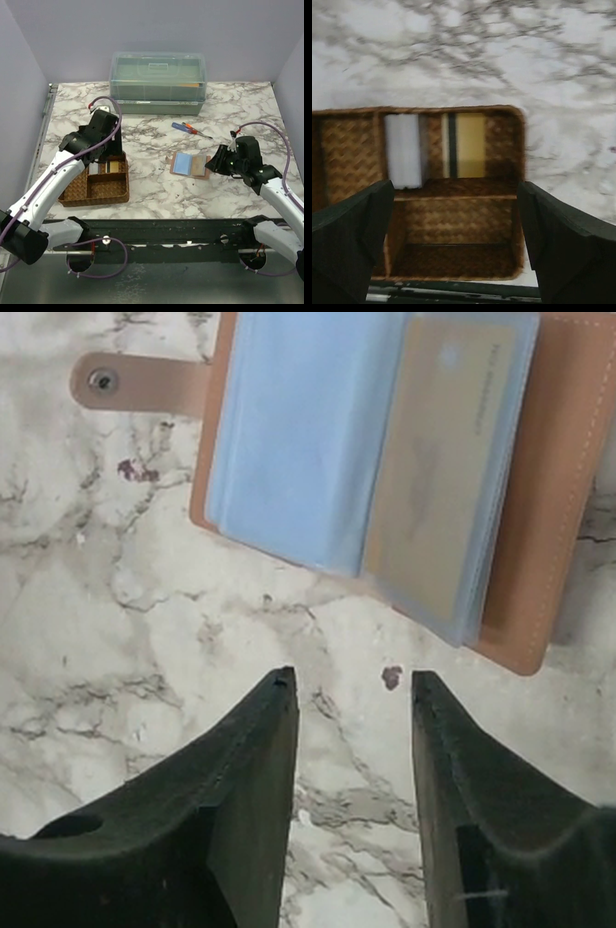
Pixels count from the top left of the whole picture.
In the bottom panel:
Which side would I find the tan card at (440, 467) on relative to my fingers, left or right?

Right.

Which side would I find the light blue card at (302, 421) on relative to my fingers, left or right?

Left.

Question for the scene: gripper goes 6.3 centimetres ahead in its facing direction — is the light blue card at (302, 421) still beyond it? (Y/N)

Y.

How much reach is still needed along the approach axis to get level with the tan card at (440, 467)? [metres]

0.081 metres.

